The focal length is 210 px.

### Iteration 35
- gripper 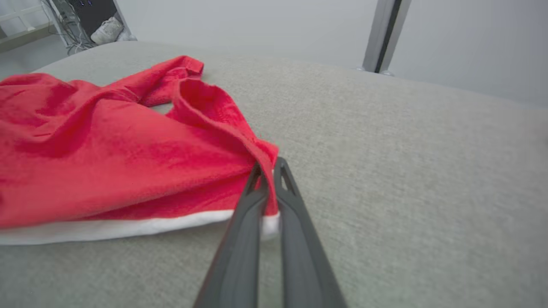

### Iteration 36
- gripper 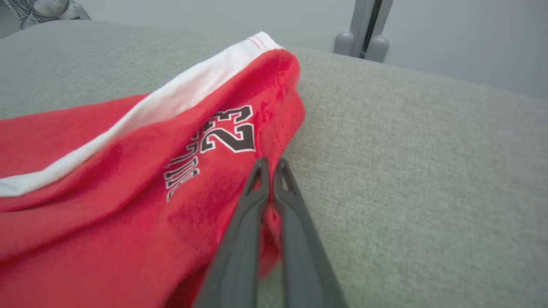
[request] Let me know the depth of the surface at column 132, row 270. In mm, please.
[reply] Approx. 92 mm.
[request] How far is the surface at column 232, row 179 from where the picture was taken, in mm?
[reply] Approx. 99 mm.
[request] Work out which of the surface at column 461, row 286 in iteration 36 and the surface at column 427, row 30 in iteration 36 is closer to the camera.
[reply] The surface at column 461, row 286 in iteration 36.
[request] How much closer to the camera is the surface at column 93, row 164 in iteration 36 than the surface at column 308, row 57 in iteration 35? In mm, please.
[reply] 491 mm.
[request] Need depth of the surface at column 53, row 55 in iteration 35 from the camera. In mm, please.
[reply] Approx. 1855 mm.
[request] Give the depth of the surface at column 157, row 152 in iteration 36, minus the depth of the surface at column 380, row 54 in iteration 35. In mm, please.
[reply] -413 mm.
